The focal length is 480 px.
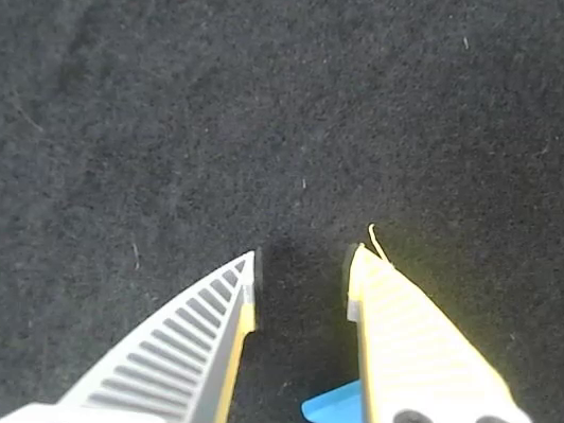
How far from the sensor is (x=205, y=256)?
0.126 m

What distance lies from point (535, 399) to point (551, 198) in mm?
59

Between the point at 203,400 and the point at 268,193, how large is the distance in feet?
0.187

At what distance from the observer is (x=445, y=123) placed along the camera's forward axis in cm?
12.8

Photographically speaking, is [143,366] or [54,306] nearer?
[143,366]

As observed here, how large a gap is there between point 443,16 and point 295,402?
0.110 m

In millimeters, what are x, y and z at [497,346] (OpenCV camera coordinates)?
(62, 38, 139)

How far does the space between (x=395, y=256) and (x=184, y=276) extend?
5.7 cm

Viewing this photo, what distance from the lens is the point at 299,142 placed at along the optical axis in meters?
0.125

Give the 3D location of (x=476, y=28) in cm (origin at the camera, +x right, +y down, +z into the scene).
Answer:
(5.1, -4.8, 12.6)

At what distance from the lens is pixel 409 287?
0.356 feet

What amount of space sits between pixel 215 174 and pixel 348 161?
0.114 feet

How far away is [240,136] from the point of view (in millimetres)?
123

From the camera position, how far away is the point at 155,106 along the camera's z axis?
0.392 feet

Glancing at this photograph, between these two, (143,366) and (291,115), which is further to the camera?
(291,115)

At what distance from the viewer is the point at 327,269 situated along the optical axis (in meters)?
0.130

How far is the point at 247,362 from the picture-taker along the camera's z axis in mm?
131

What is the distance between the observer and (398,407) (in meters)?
0.077

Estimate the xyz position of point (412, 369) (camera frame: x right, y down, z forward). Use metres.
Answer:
(0.023, 0.028, 0.085)

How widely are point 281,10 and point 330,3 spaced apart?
0.013 metres
